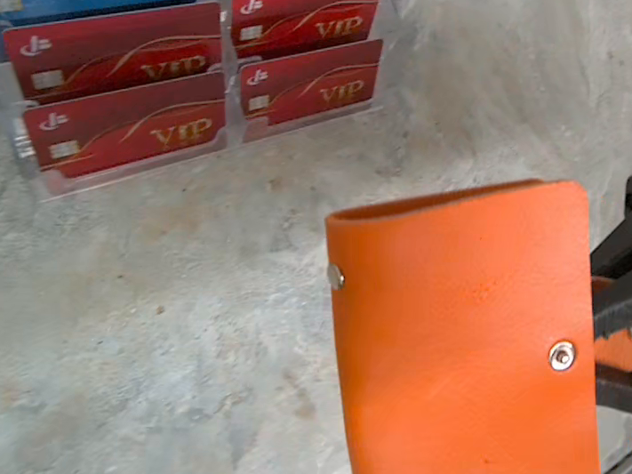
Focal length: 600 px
Measure the straight-line distance from the snap stud at <560, 356> to the spot at pixel <62, 129>. In centimetres, please. Approx. 25 cm
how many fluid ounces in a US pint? There are 16 US fluid ounces in a US pint.
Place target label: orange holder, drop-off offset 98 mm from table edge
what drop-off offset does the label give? 98 mm
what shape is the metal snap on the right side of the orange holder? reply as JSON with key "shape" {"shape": "round"}
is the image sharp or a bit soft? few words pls A bit soft and grainy
What's the distance to the spot at pixel <551, 44> from the camera position (centimetres)? Approx. 45 cm
depth of the snap stud at <560, 356>
In centimetres, please. Approx. 17 cm
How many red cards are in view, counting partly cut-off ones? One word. Four
Say how far the spot at pixel <627, 269> is from the spot at pixel <22, 345>. In centimetres, please. Approx. 28 cm
